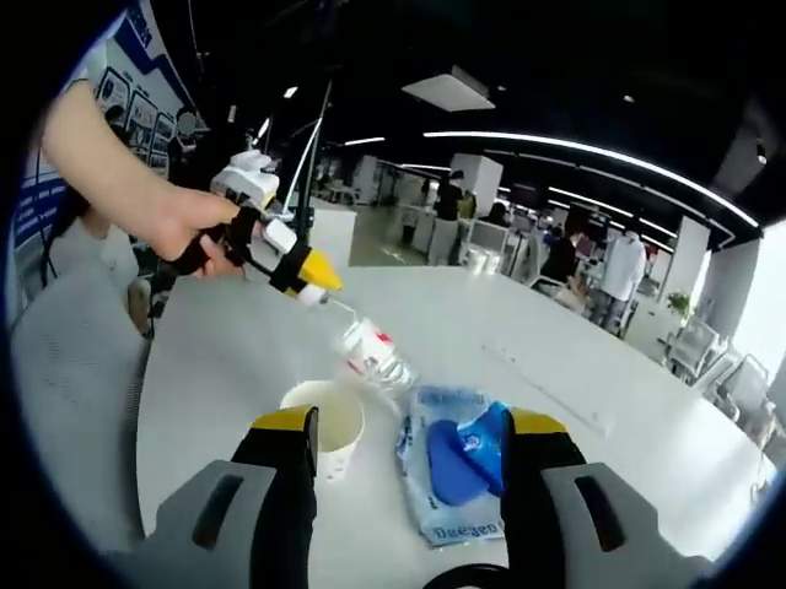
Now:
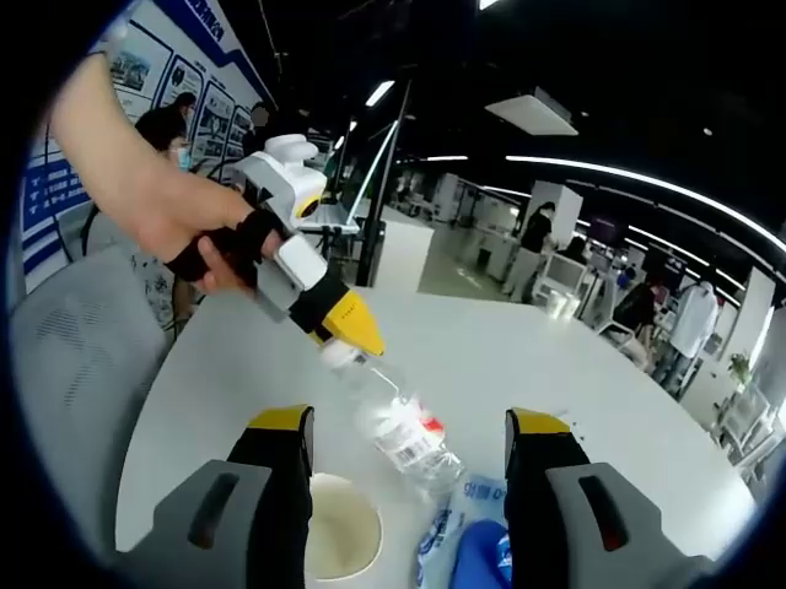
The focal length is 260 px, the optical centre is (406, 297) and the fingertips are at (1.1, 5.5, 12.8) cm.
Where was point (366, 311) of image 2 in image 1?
[327, 262]
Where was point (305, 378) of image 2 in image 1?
[279, 331]
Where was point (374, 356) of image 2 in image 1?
[335, 292]
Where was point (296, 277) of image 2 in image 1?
[279, 245]
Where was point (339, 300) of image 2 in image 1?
[307, 256]
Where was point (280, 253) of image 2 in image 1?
[267, 231]
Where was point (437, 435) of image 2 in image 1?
[388, 345]
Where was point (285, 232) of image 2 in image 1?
[264, 219]
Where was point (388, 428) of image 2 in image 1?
[354, 342]
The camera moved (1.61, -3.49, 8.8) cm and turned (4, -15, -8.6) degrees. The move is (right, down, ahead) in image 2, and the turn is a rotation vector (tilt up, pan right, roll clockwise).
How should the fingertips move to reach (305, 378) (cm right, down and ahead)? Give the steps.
In image 1: (279, 331)
Lens distortion: too large to triangulate
Depth by eye ≈ 30.8 cm
Right of the camera ≈ -13.2 cm
Down from the camera ≈ 10.5 cm
From the fingertips = (right, down, depth) - fingertips = (-13.2, 10.5, 30.8) - (1.1, 5.5, 12.8) = (-14.3, 5.0, 18.0) cm
Would closing now pinch that exact spot? no
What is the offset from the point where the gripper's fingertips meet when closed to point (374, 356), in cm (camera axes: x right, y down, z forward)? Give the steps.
In image 1: (335, 292)
Lens distortion: small
With the camera's turn undone = (335, 292) rotated by (-4, 15, 8.6) degrees = (405, 305)
Disparity in y = 305 - 356 = -51 px
Pixels from centre = 305 - 297 = 8 px
Depth = (focal length * move down - pixels from centre * move ahead) / disparity = (260 * (-3.49) - 8 * 8.8) / (-51) = (-907.4 - 70.4) / (-51) = -977.8 / (-51) = 19.2 cm
Right of the camera = (x - centre x) * depth / focal length = (374 - 406) * 19.2 / 260 = -2.4 cm
Down from the camera = (y - centre y) * depth / focal length = (356 - 297) * 19.2 / 260 = 4.4 cm
From the fingertips = (right, down, depth) - fingertips = (-2.4, 4.4, 19.2) - (1.1, 5.5, 12.8) = (-3.5, -1.1, 6.4) cm
Would closing now pinch that exact spot? no
